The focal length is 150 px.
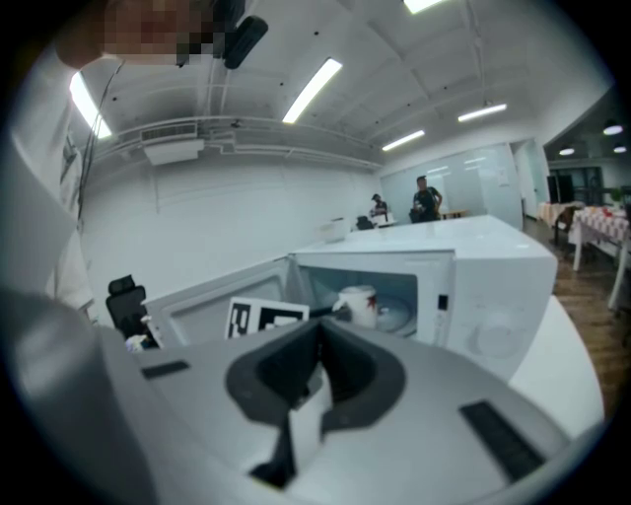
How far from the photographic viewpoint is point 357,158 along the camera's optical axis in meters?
4.150

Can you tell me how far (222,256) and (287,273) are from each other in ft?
8.969

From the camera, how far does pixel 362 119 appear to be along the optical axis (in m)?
3.285

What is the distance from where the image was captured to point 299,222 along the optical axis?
3373 mm

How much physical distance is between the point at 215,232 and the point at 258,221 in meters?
0.873

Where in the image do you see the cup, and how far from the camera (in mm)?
[360, 305], 262 mm

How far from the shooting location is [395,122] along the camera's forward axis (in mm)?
3208

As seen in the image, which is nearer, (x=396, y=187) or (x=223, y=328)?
(x=223, y=328)

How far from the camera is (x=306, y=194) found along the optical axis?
3513 millimetres

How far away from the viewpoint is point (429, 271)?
0.486 ft

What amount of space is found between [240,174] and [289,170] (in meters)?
1.172

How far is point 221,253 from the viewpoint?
2.463 meters

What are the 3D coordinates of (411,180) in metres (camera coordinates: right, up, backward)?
(3.094, 2.271, -4.253)

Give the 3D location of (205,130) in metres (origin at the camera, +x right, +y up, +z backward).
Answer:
(-1.979, 2.030, -1.776)

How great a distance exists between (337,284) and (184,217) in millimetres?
3067

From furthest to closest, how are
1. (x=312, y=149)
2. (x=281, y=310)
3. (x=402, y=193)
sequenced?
(x=402, y=193) → (x=312, y=149) → (x=281, y=310)

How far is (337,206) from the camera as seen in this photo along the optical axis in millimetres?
4025

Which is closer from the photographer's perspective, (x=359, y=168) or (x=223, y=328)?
(x=223, y=328)
